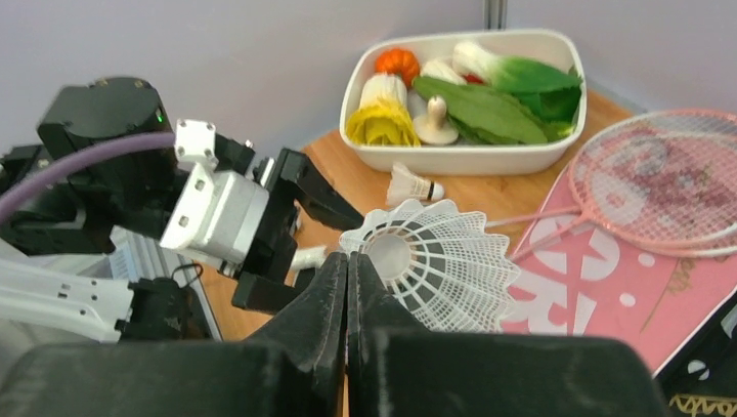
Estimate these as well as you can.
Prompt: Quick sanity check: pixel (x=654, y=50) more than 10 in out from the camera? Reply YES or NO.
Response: YES

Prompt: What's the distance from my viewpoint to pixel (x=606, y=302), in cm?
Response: 51.1 cm

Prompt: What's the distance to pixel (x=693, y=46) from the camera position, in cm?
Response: 60.5 cm

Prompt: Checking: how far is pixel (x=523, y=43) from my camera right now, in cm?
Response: 73.7 cm

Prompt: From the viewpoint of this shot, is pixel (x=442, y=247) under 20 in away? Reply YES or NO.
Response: YES

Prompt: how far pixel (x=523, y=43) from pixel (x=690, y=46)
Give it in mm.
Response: 226 mm

